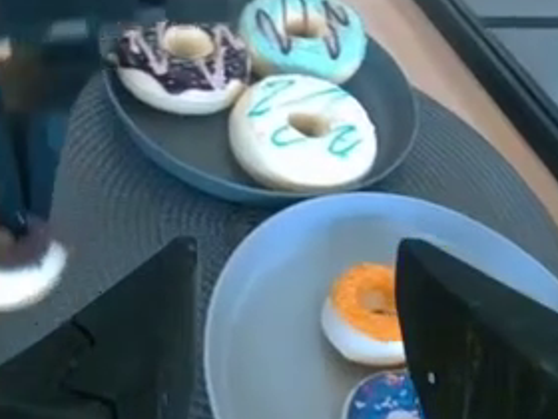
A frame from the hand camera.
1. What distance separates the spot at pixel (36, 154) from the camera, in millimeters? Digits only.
236
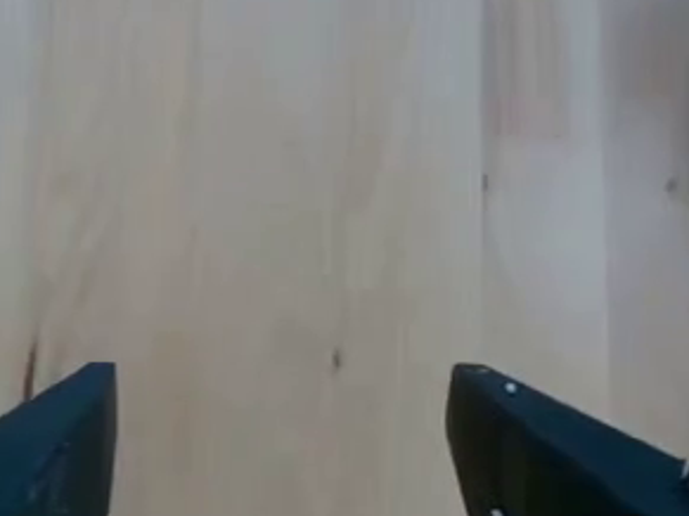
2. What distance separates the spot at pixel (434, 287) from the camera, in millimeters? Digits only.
247
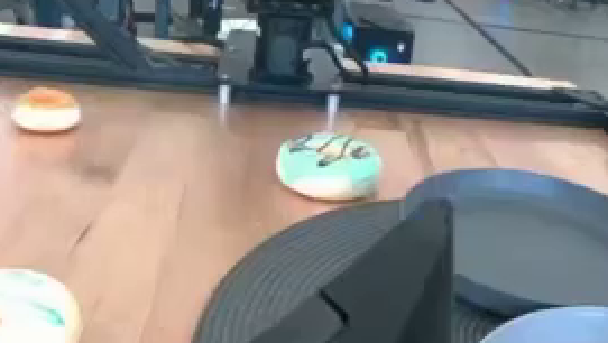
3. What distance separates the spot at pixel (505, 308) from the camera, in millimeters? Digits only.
417
